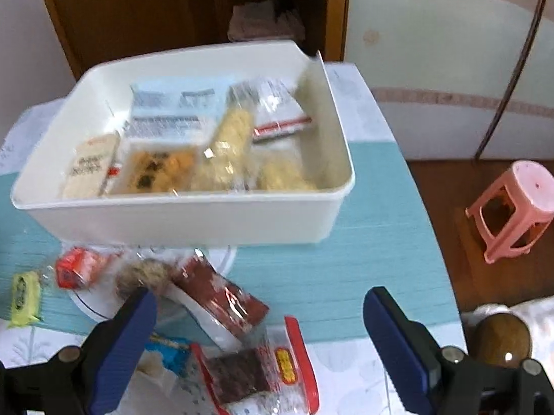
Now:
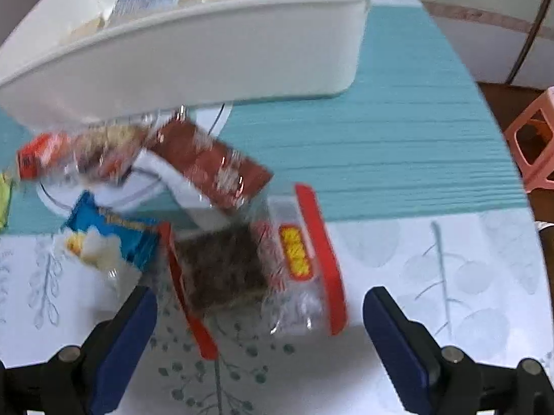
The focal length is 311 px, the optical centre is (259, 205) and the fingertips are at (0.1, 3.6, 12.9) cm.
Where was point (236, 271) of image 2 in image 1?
[248, 380]
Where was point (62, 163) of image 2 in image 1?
[100, 283]
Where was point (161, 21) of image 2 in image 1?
[187, 201]
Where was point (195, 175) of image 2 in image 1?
[213, 308]
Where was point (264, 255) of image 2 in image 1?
[265, 368]
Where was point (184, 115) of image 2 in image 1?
[203, 260]
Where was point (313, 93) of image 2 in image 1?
[300, 243]
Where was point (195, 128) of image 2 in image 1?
[212, 272]
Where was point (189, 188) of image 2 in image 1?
[210, 318]
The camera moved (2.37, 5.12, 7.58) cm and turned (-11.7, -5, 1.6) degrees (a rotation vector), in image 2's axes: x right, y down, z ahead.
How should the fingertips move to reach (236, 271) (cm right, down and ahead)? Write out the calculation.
Match in image 1: (248, 380)
Lens distortion: significant, but it mostly cancels in the depth
Without the rotation = (248, 380) rotated by (11.7, 5, -1.6) degrees = (279, 304)
Parallax in x = 279 − 236 = 43 px
Pixels from centre = 279 − 259 = 20 px
Depth = (focal length × move right − pixels from centre × move ahead) ÷ parallax = (311 × 2.37 − 20 × 7.58) ÷ 43 = (737.07 − 151.6) ÷ 43 = 585.47 ÷ 43 = 13.6 cm
Right of the camera = (x − centre x) × depth ÷ focal length = (236 − 259) × 13.6 ÷ 311 = -1.0 cm
Down from the camera = (y − centre y) × depth ÷ focal length = (271 − 205) × 13.6 ÷ 311 = 2.9 cm
From the fingertips = (right, down, depth) − fingertips = (-1.0, 2.9, 13.6) − (0.1, 3.6, 12.9) = (-1.1, -0.7, 0.7) cm
If I closed now, would that point be between the fingertips? maybe
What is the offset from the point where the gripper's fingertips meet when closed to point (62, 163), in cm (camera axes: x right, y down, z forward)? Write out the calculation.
Match in image 1: (100, 283)
Lens distortion: too large to triangulate
Estimated depth ≈ 18.4 cm
Right of the camera ≈ -13.8 cm
Down from the camera ≈ -3.0 cm
From the fingertips = (right, down, depth) − fingertips = (-13.8, -3.0, 18.4) − (0.1, 3.6, 12.9) = (-13.9, -6.6, 5.5) cm
If I closed now, would that point be between the fingertips? no
